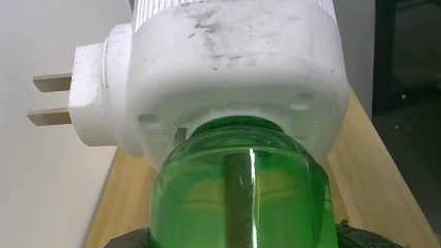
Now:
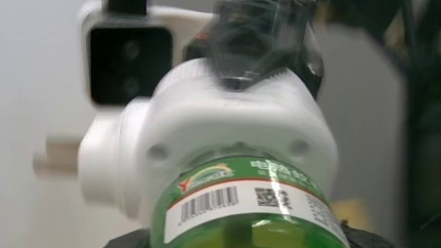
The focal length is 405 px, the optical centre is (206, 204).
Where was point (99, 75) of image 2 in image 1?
moved
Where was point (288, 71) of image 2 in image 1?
moved
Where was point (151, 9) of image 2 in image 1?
out of view
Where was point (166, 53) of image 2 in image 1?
out of view
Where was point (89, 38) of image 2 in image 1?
out of view
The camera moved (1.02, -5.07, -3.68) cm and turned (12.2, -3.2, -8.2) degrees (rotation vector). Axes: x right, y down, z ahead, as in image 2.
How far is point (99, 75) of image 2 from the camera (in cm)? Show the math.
Match in image 1: it moved, so can't triangulate
Depth by eye ≈ 18.9 cm
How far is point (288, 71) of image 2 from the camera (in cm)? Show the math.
Match in image 1: it moved, so can't triangulate
Depth by eye ≈ 10.8 cm
